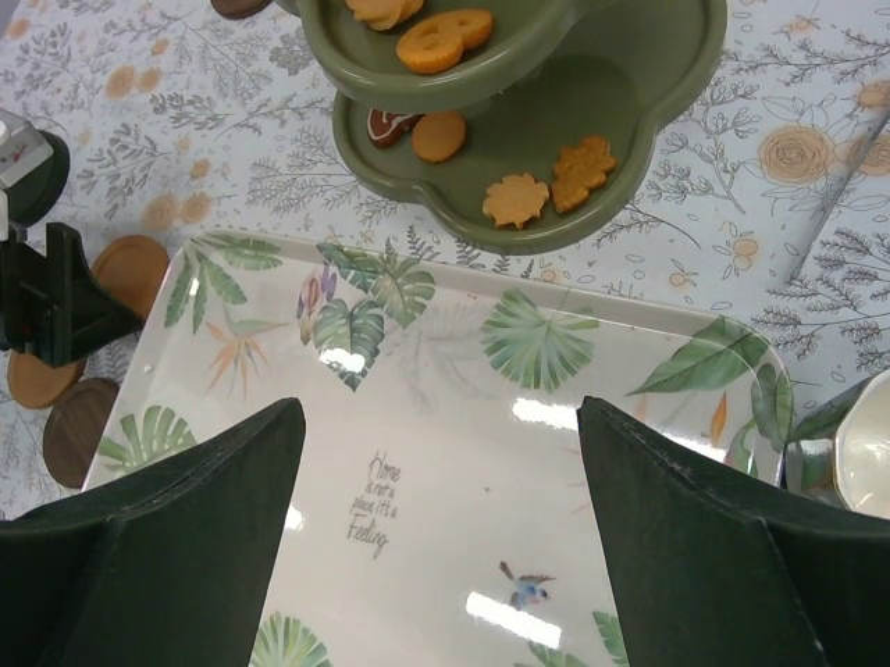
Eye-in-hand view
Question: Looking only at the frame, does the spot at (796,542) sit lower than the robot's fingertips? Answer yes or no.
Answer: Yes.

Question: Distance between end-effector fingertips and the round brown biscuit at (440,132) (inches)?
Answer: Distance is 11.9 inches.

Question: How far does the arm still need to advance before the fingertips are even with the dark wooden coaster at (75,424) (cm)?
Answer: 15.1 centimeters or so.

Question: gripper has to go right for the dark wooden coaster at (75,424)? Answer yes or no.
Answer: No.

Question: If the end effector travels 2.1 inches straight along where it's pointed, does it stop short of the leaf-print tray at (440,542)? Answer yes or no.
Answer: No.

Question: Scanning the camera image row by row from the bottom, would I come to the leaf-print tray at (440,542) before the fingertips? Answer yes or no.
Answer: Yes.

